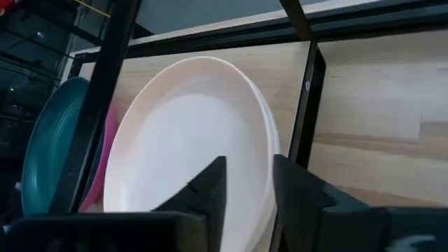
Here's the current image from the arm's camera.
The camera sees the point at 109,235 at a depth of 3.6 centimetres.
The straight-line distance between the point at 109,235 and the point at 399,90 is 20.8 centimetres.
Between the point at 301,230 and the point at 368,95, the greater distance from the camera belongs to the point at 368,95.
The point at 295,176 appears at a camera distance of 8.0 centimetres.
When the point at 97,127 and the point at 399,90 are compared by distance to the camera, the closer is the point at 97,127.
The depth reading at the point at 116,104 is 30.8 centimetres.
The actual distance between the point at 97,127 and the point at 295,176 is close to 7.7 centimetres.
